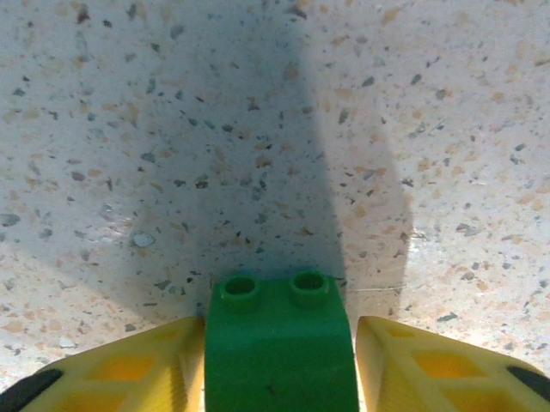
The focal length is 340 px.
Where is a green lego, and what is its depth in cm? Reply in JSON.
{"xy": [279, 349], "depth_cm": 7.1}
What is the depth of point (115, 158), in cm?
7.2
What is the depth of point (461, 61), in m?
0.068
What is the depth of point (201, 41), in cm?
6.4
